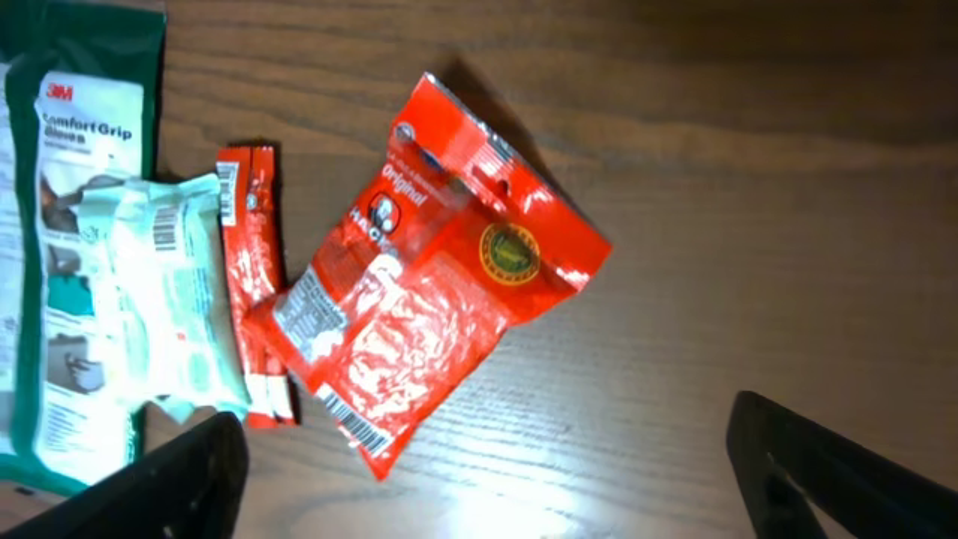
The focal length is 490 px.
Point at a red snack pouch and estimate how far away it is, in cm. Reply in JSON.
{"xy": [457, 249], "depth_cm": 20.4}
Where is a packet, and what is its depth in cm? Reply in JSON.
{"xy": [147, 222], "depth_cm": 24.7}
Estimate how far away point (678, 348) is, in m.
0.224
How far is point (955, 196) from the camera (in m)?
0.193
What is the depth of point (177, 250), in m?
0.245
